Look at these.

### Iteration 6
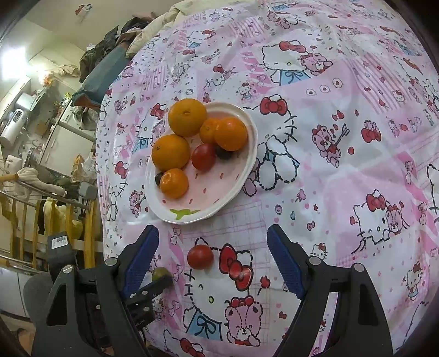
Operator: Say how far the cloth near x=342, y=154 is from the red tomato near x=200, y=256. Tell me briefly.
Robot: About 21 centimetres apart.

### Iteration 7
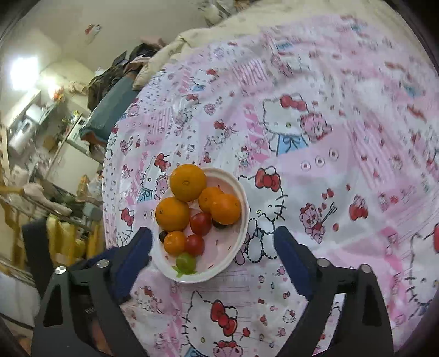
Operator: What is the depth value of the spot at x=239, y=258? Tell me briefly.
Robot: It's about 21 centimetres away.
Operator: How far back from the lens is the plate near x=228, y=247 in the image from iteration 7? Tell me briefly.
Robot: Looks like 23 centimetres.
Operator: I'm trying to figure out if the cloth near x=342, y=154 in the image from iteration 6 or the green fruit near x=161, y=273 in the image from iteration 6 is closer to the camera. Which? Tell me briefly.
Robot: Should be the cloth.
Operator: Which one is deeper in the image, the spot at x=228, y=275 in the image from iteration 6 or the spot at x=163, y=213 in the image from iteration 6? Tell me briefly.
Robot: The spot at x=163, y=213 in the image from iteration 6 is further.
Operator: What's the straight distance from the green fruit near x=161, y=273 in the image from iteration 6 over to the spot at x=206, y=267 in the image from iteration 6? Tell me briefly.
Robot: 7 centimetres
